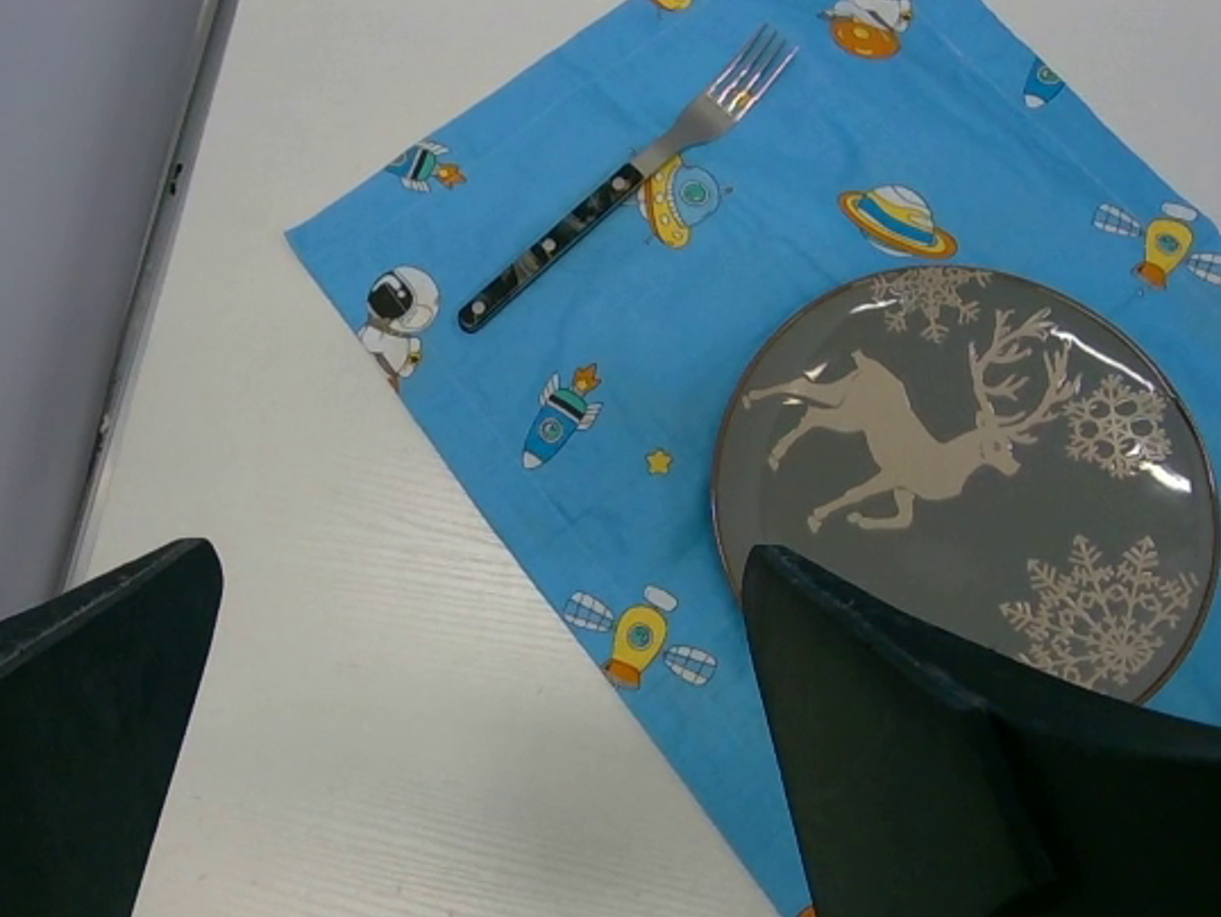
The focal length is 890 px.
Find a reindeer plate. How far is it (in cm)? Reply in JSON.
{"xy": [954, 434], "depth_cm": 39.6}
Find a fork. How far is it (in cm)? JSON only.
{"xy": [756, 69], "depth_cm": 44.7}
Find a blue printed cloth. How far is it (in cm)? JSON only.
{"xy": [575, 411], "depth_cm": 41.6}
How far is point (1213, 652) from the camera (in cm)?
37.3
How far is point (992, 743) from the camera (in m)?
0.072
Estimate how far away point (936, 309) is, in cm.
40.1
